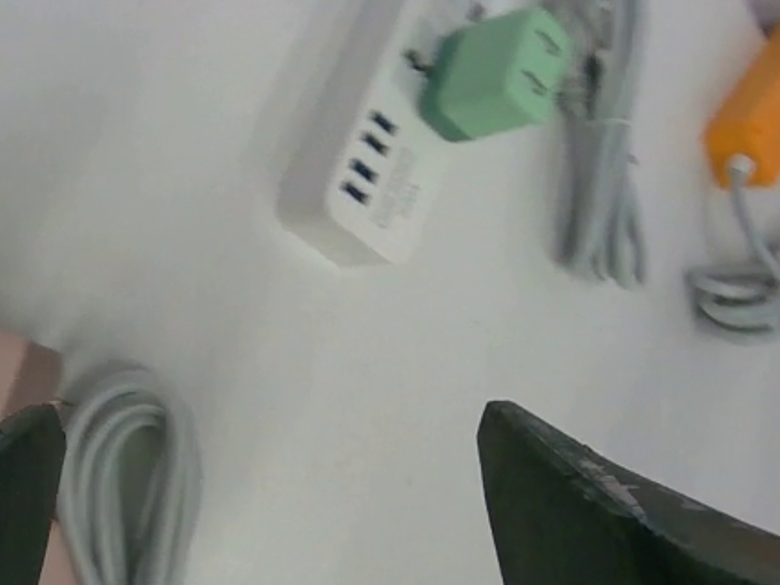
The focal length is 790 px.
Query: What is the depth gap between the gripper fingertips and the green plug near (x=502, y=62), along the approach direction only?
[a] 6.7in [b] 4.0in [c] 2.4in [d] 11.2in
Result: a
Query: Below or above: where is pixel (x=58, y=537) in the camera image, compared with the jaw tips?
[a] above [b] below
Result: b
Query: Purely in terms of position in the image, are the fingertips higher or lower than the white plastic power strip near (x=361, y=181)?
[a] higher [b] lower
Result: b
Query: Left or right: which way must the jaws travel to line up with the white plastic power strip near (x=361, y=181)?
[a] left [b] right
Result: b
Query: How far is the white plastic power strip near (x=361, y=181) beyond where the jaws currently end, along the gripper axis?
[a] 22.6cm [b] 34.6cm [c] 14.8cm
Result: c
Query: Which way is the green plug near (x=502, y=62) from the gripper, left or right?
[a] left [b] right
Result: b
